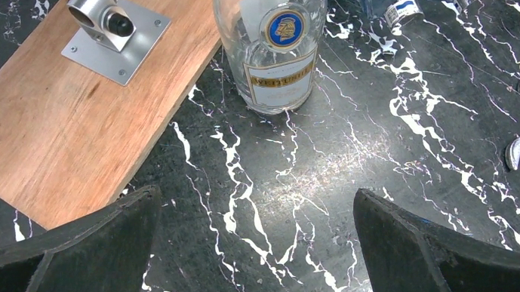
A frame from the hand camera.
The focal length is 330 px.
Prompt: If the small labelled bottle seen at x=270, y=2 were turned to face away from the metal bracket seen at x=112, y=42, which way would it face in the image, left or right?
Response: right

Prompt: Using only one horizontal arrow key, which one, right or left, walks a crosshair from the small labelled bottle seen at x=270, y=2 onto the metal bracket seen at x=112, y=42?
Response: left

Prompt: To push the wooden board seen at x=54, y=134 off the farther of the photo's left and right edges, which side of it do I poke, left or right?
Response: left

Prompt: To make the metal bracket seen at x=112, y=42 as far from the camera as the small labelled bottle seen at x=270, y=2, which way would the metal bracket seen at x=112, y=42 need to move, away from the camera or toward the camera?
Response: toward the camera

